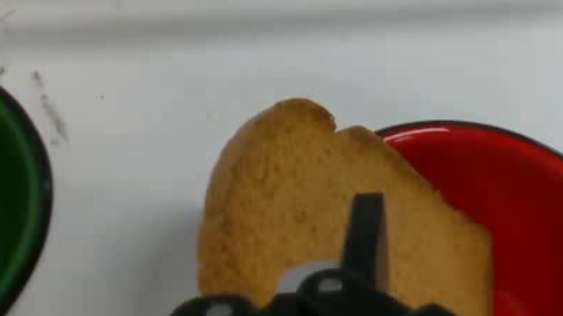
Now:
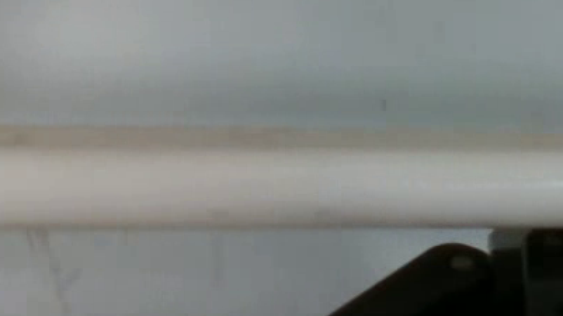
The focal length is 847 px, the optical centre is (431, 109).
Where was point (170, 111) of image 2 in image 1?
out of view
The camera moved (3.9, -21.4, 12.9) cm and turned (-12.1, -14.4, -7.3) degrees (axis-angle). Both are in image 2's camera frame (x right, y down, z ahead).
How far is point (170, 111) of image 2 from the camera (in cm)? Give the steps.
Same point in image 1: out of view, so can't triangulate
Depth ≈ 32.3 cm
